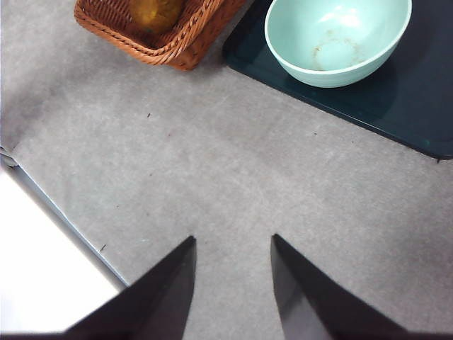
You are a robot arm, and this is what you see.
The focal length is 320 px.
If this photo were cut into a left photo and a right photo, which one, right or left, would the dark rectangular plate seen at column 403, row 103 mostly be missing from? left
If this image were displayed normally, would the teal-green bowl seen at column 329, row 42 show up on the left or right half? right
